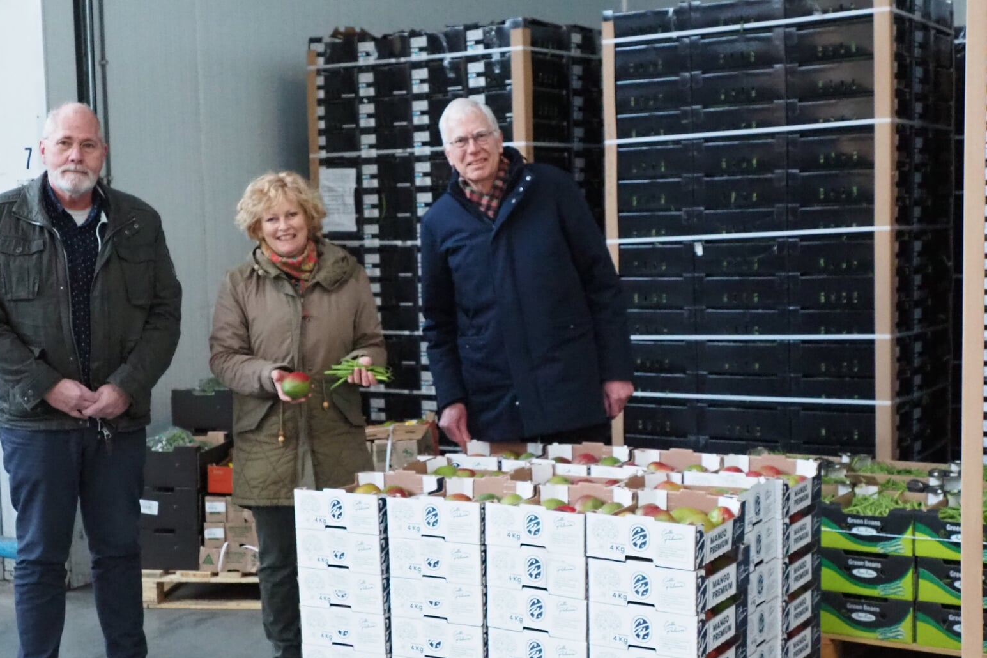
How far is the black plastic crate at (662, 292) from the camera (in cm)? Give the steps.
Opposite edges: (623, 293), (694, 291)
Real span: about 36.7 cm
Span in the image = sqrt((694 - 623)^2 + (293 - 291)^2) = 71 px
Focal length: about 1330 px
Distance = focal length * real span / span in the image = 1330 * 36.7 / 71 = 687.5 cm
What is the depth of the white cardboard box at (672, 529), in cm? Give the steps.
Opposite edges: (585, 516), (734, 536)
Real span: about 36.1 cm
Span in the image = sqrt((734 - 585)^2 + (536 - 516)^2) = 150 px
Distance = focal length * real span / span in the image = 1330 * 36.1 / 150 = 320.1 cm
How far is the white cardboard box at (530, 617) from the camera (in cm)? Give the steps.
Opposite edges: (486, 604), (587, 620)
Real span: about 25.8 cm
Span in the image = sqrt((587 - 486)^2 + (620 - 604)^2) = 102 px
Distance = focal length * real span / span in the image = 1330 * 25.8 / 102 = 336.4 cm
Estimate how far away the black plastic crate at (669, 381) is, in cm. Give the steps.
Opposite edges: (634, 382), (695, 383)
Real span: about 32.4 cm
Span in the image = sqrt((695 - 634)^2 + (383 - 382)^2) = 61 px
Distance = focal length * real span / span in the image = 1330 * 32.4 / 61 = 706.4 cm
